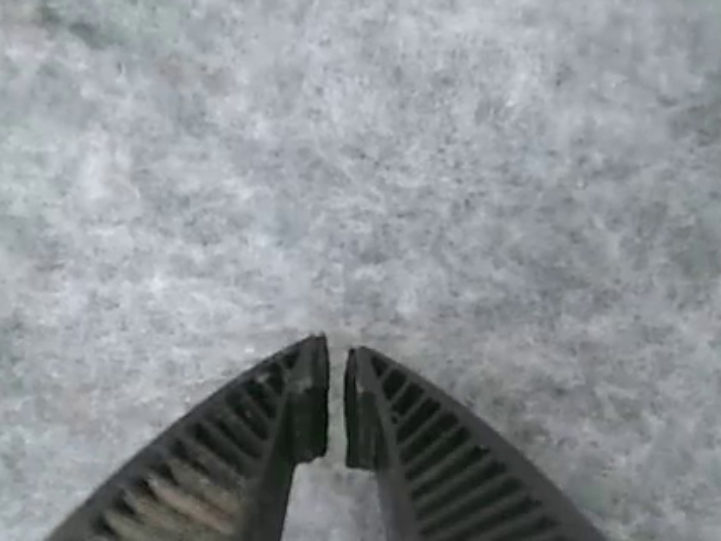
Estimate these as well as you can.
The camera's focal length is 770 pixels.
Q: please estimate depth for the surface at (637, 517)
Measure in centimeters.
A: Approximately 13.0 centimeters.
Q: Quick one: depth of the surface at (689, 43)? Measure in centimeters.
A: 13.2 centimeters.
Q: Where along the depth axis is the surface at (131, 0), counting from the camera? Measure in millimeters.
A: About 135 millimeters.
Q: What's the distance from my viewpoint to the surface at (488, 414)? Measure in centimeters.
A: 13.2 centimeters or so.
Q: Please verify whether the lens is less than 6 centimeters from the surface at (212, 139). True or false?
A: false
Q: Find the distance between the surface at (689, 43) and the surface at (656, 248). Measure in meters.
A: Roughly 0.037 meters.
